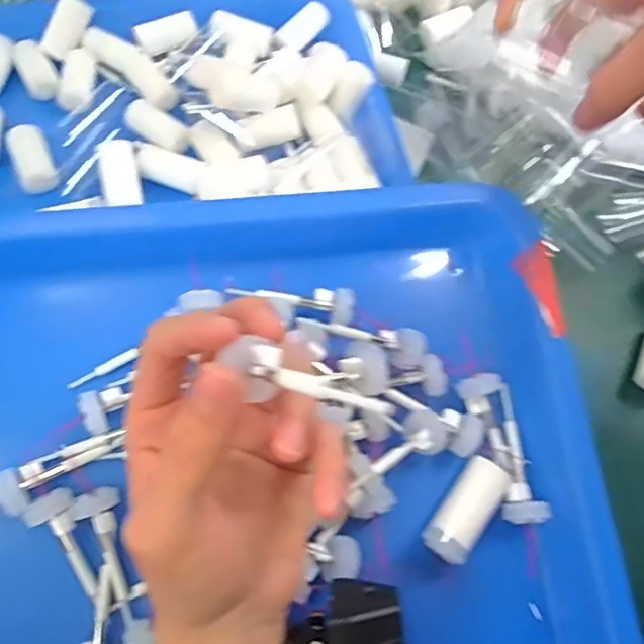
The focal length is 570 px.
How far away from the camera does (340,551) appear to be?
26.1 cm

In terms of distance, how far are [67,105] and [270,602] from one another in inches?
12.73

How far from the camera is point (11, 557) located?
11.32 inches

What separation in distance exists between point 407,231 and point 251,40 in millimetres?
195

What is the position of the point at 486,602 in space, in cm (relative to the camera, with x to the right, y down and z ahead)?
(8.0, 13.6, 28.3)

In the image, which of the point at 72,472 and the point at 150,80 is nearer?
the point at 72,472

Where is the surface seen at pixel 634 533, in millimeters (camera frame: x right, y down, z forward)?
(164, 111, 307)

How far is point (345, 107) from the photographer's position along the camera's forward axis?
1.155ft

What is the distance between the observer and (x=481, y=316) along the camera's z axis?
0.292 metres

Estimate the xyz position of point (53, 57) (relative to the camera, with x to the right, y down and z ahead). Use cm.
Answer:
(-18.1, -17.8, 37.2)

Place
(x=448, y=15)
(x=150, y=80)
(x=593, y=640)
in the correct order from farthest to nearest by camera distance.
(x=448, y=15) → (x=150, y=80) → (x=593, y=640)

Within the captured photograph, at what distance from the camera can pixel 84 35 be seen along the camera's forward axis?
14.93 inches

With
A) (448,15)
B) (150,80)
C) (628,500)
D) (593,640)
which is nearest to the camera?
(593,640)

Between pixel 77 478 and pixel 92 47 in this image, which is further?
pixel 92 47

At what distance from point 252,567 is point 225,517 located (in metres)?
0.023

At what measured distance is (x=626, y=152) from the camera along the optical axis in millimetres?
399

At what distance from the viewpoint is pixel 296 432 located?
194 mm

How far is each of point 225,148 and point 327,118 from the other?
0.068 metres

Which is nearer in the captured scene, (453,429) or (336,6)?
(453,429)

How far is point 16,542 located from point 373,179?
277mm

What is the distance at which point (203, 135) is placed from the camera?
0.353 metres

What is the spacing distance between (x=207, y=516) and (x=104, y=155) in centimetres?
23.3

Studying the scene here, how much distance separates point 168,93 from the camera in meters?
0.368
